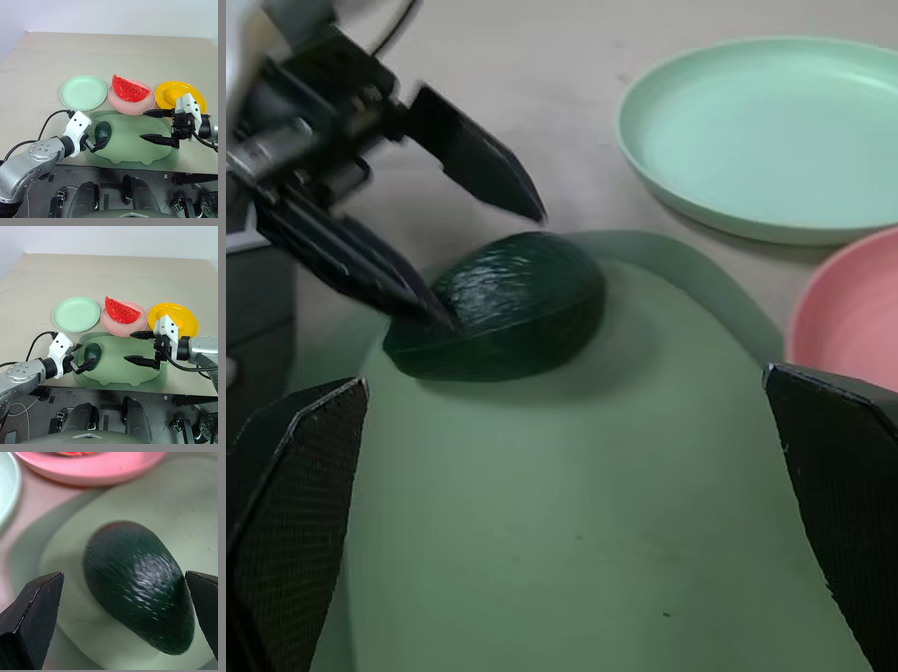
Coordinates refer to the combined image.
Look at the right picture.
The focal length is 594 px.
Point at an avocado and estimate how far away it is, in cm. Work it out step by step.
Pixel: (497, 303)
Endpoints: (398, 368), (599, 267)
Apparent size = √((599 - 398)² + (368 - 267)²) = 225 px
Actual size ≈ 8.6 cm
Distance = focal length × actual size / apparent size = 594 × 8.6 / 225 = 22.7 cm
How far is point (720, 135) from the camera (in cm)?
33.9
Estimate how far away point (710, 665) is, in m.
0.165
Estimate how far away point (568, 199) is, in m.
0.317
